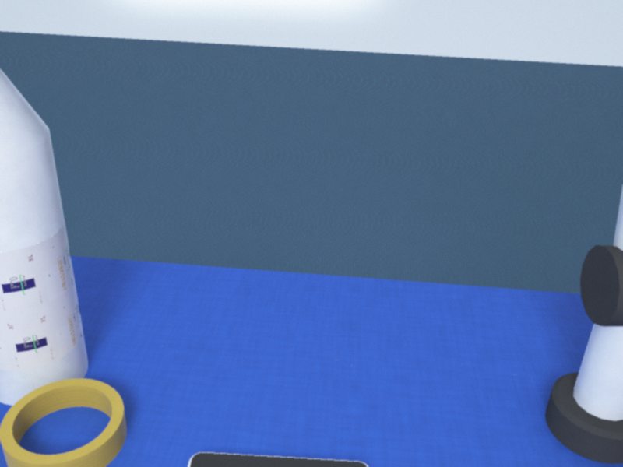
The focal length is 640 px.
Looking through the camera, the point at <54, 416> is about 54.9 centimetres away.
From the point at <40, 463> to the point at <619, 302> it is 43.9 centimetres.
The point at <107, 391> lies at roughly 54.4 centimetres from the camera.
